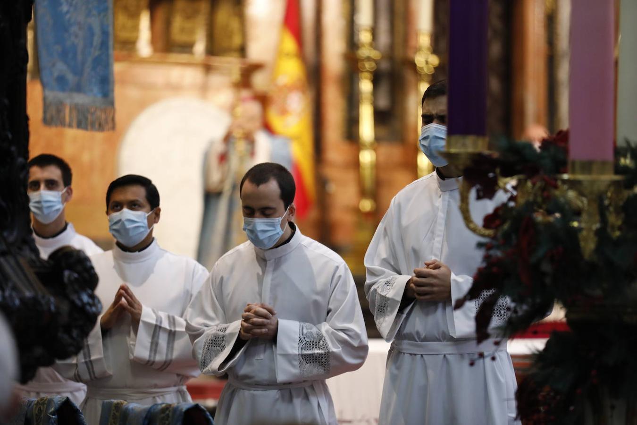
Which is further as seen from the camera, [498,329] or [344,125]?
[344,125]

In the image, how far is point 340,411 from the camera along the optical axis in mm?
10917

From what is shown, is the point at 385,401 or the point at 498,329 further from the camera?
the point at 385,401

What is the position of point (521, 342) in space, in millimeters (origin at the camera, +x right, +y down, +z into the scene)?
(1422, 910, 11793)

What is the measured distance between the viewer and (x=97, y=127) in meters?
9.33

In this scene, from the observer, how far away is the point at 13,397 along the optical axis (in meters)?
3.31

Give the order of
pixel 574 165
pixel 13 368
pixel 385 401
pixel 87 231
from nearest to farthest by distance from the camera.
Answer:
pixel 13 368 → pixel 574 165 → pixel 385 401 → pixel 87 231

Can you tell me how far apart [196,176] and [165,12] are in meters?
1.93

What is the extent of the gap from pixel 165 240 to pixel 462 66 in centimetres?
1437

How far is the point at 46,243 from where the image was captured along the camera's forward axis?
36.7 feet

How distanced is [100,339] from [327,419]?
1.45 meters

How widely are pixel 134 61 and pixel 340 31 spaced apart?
7.98ft

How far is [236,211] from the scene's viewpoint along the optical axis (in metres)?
19.0

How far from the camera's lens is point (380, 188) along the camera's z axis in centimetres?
1981

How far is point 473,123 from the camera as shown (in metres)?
4.76

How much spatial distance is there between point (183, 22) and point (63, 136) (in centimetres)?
200

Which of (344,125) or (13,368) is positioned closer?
(13,368)

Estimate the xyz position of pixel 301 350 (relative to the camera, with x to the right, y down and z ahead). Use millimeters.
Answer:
(-82, 660, 8056)

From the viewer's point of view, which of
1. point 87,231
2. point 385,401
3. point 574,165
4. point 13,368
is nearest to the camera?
point 13,368

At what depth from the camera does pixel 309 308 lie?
27.8ft

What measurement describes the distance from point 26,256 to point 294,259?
367 centimetres

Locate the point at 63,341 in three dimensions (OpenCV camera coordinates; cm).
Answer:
(-75, 38, 495)

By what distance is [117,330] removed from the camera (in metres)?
9.27
